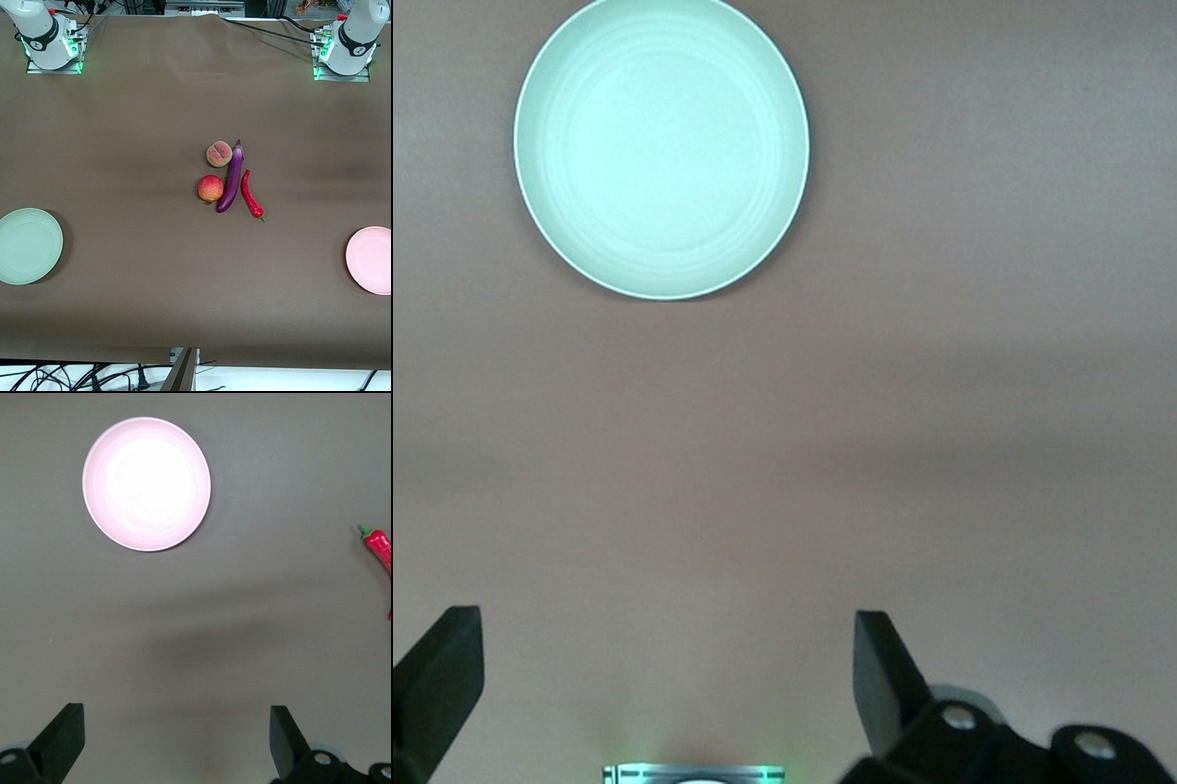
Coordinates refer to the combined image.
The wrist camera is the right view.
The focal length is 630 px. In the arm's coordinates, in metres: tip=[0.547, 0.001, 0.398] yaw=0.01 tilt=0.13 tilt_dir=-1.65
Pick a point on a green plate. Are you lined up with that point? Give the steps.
Green plate: pixel (665, 147)
Where the gripper would land: (703, 350)
Error right in the picture ~ -0.027 m
Error up in the picture ~ 0.166 m
Picture right, in the arm's axes = (cos(yaw), sin(yaw)) = (cos(0.01), sin(0.01)) = (1.000, 0.010)
Picture up, in the arm's axes = (-sin(yaw), cos(yaw)) = (-0.010, 1.000)
Move = error right * picture right + error up * picture up = -0.027 * (1.000, 0.010) + 0.166 * (-0.010, 1.000) = (-0.029, 0.166) m
Goal = tip + move = (0.547, 0.001) + (-0.029, 0.166) = (0.518, 0.167) m
Length of the move = sqrt((-0.029)**2 + 0.166**2) = 0.169 m
Lined up (within 0.02 m)? 0.169 >= 0.02, so no
